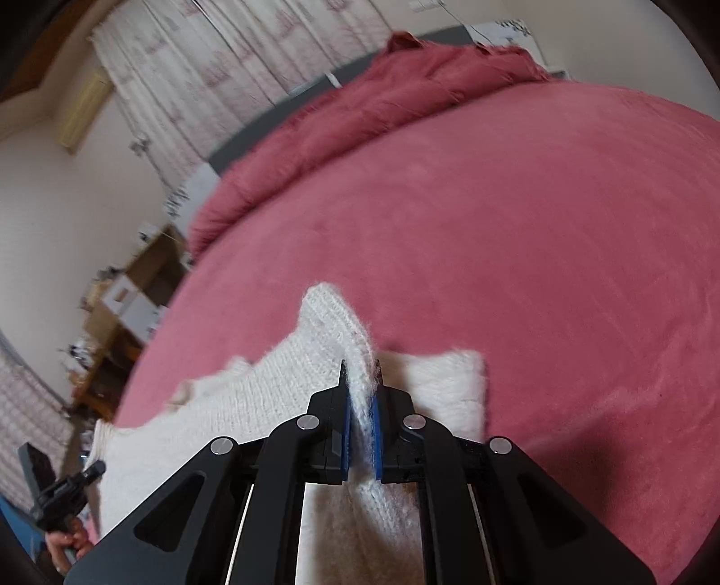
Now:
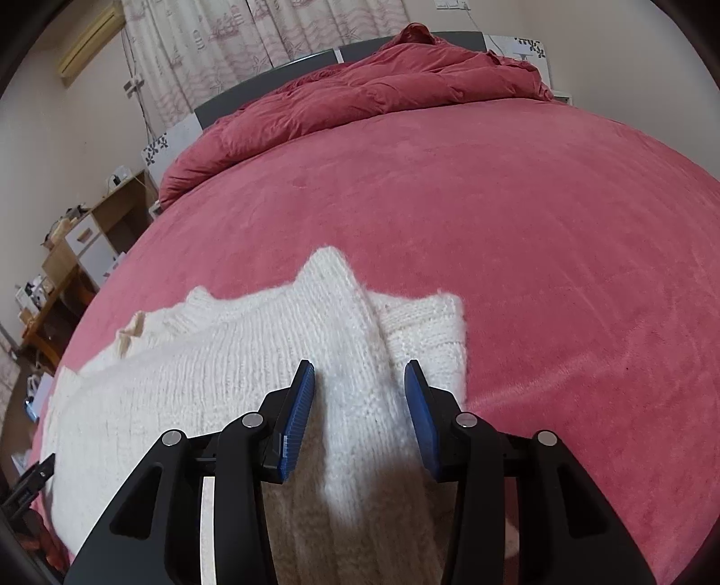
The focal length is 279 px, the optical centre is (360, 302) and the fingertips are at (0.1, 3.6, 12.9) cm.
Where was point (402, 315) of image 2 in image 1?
[417, 371]
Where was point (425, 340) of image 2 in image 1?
[442, 396]
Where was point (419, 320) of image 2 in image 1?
[435, 377]
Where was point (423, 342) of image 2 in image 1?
[439, 398]
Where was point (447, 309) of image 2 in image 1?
[463, 367]
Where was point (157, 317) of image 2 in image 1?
[203, 386]
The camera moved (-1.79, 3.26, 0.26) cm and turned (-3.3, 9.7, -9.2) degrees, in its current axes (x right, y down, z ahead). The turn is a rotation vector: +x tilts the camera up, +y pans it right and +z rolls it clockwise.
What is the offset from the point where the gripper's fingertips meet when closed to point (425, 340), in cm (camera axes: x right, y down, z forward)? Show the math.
In image 1: (442, 396)
Lens distortion: too large to triangulate
Estimated depth ≈ 13.5 cm
Right of the camera = (x − centre x) × depth ÷ focal length = (425 − 360) × 13.5 ÷ 279 = 3.1 cm
Down from the camera = (y − centre y) × depth ÷ focal length = (340 − 302) × 13.5 ÷ 279 = 1.8 cm
Offset = (right, down, depth) − fingertips = (3.1, 1.8, 13.5) − (0.1, 3.6, 12.9) = (3.0, -1.8, 0.6) cm
Between the fingers? maybe
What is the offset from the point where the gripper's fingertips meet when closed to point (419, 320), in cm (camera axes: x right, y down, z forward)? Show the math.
In image 1: (435, 377)
Lens distortion: too large to triangulate
Estimated depth ≈ 14.3 cm
Right of the camera = (x − centre x) × depth ÷ focal length = (419 − 360) × 14.3 ÷ 279 = 3.0 cm
Down from the camera = (y − centre y) × depth ÷ focal length = (320 − 302) × 14.3 ÷ 279 = 0.9 cm
Offset = (right, down, depth) − fingertips = (3.0, 0.9, 14.3) − (0.1, 3.6, 12.9) = (2.9, -2.7, 1.4) cm
Between the fingers? no
